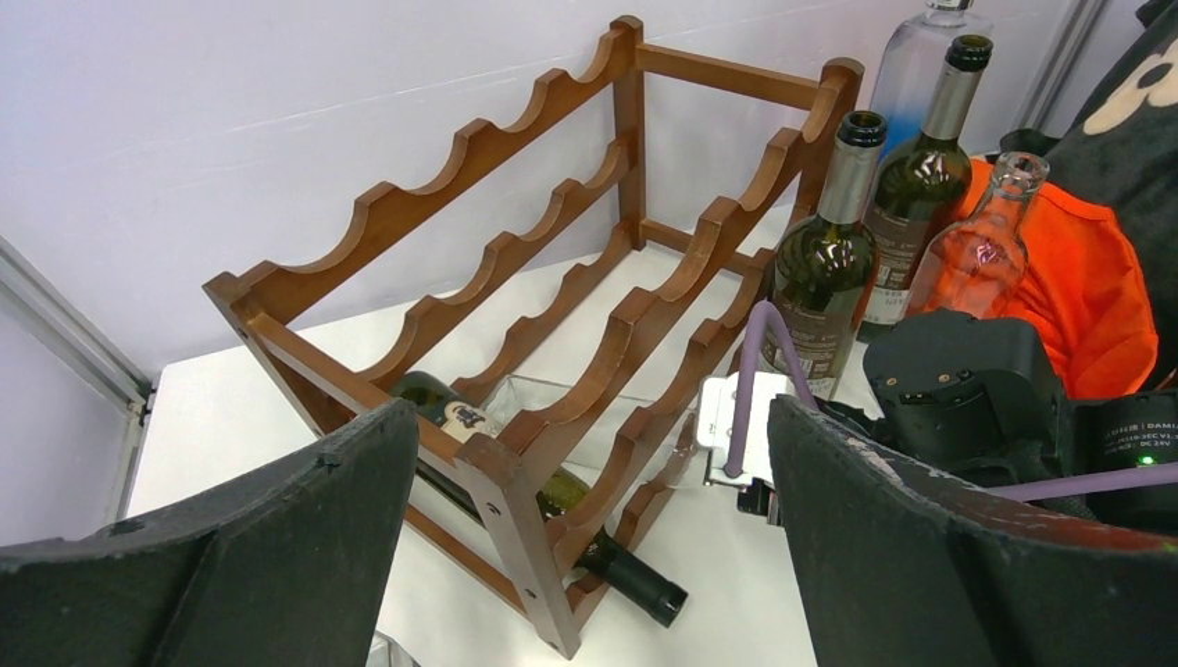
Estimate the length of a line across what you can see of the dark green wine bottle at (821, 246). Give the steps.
True size ≈ 6.5 cm
Edge pixels: (785, 234), (873, 264)
Size in pixels = √((873 - 785)² + (264 - 234)²) = 93 px
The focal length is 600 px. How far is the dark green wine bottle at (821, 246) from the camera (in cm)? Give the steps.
Distance from the camera = focal length · true size / size in pixels = 600 · 6.5 / 93 = 41.9 cm
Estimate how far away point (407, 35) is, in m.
0.527
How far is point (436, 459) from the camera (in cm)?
27.2
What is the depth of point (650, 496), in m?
0.479
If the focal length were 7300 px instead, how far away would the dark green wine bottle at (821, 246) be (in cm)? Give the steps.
Distance from the camera = focal length · true size / size in pixels = 7300 · 6.5 / 93 = 510.2 cm
